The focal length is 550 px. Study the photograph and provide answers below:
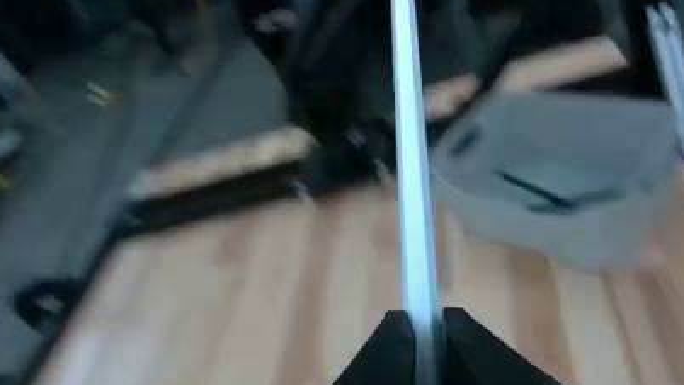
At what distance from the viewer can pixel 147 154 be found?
11.783 ft

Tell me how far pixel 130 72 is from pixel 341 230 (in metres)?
5.226

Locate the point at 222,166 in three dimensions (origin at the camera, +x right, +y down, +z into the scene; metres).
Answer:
(-0.185, -0.039, 0.874)

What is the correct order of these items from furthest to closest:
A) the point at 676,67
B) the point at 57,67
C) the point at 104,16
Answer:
the point at 57,67 → the point at 104,16 → the point at 676,67

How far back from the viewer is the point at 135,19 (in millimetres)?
5088

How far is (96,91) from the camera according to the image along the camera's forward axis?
16.938 ft

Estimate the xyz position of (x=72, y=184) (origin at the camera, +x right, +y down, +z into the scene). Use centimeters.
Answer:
(-174.6, -4.2, 368.2)

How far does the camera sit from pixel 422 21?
1.016 ft

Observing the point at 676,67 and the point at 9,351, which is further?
the point at 9,351

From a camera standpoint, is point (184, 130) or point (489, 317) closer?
point (489, 317)

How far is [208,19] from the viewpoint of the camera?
4.994 meters

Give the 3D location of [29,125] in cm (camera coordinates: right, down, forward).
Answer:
(-276.7, -58.5, 509.6)

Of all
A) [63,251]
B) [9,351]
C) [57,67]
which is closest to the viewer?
[9,351]

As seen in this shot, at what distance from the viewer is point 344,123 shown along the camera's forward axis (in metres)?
0.670

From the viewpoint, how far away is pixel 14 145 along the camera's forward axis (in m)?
4.409

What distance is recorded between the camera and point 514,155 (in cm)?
59.8

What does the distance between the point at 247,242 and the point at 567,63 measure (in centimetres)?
48.5

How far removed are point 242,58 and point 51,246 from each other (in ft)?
6.619

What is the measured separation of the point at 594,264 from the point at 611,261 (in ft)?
0.046

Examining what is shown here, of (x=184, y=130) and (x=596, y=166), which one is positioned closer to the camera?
(x=596, y=166)

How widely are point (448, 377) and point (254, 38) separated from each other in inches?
13.43

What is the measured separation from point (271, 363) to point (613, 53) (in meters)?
0.578

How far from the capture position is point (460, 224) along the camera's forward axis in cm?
55.3
